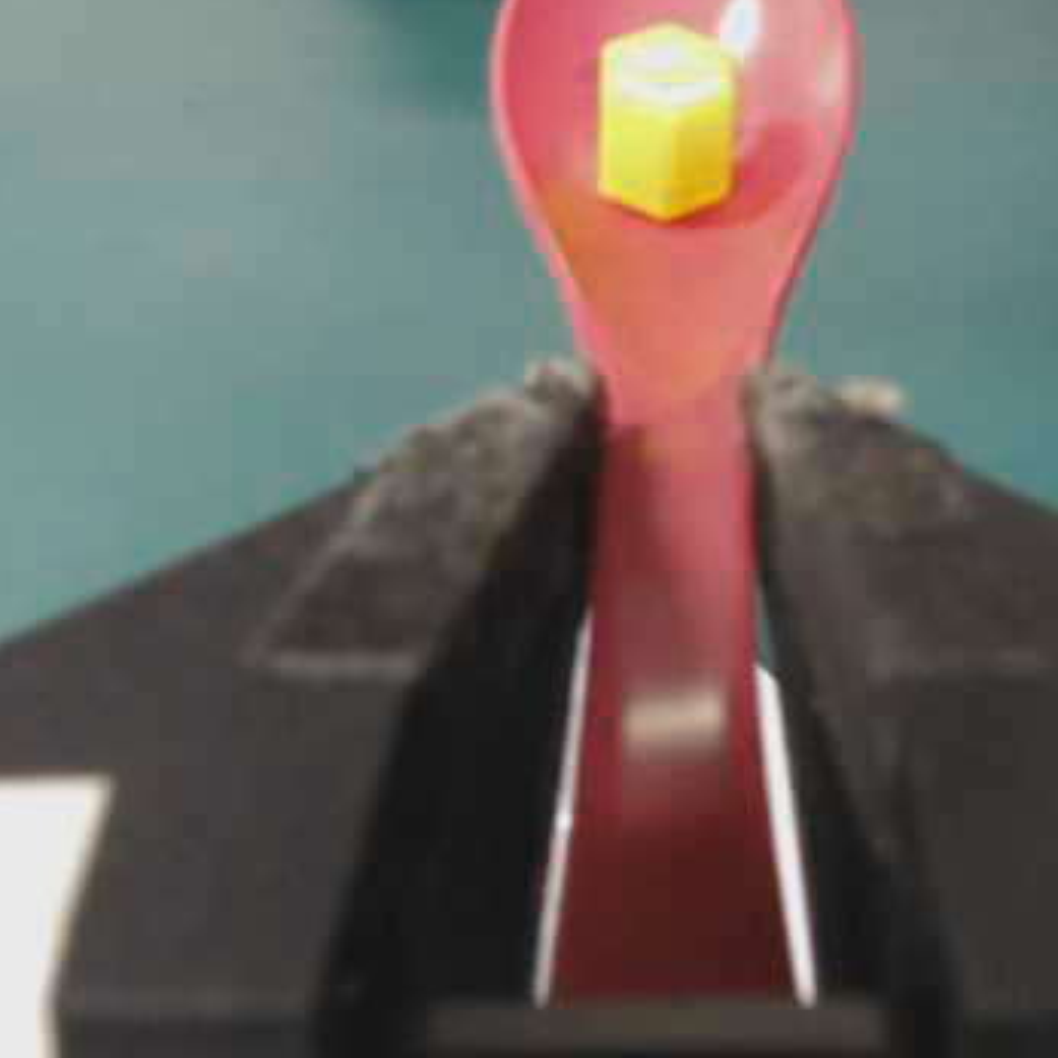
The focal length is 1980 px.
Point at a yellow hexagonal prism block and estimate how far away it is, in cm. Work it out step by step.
Pixel: (669, 83)
Edges: (599, 120), (733, 126)
Size in the image = √((733 - 599)² + (126 - 120)²) = 134 px
Physical size ≈ 1.4 cm
Distance = focal length × physical size / size in the image = 1980 × 1.4 / 134 = 20.7 cm
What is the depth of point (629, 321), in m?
0.18
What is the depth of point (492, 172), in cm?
55.7
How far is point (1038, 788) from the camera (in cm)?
7.8
